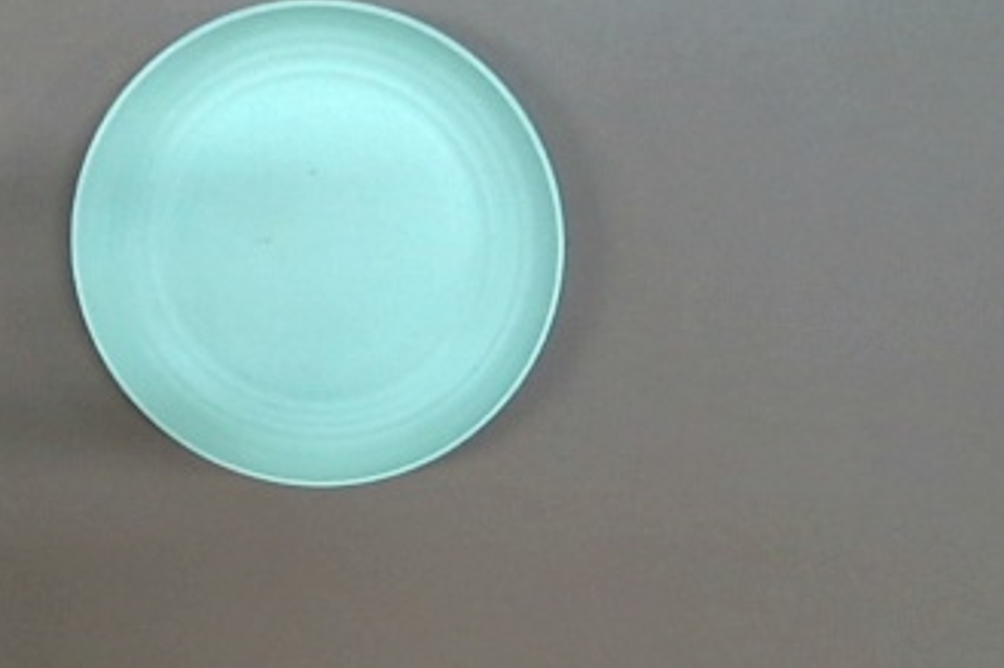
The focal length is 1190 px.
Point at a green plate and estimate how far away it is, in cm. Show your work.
Pixel: (312, 239)
Edge pixels: (71, 244), (566, 244)
Size in pixels = 566 - 71 = 495 px
True size ~ 22.8 cm
Distance from the camera = focal length * true size / size in pixels = 1190 * 22.8 / 495 = 54.8 cm
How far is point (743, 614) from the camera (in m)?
0.619
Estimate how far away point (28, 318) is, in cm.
57.3
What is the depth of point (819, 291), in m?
0.565
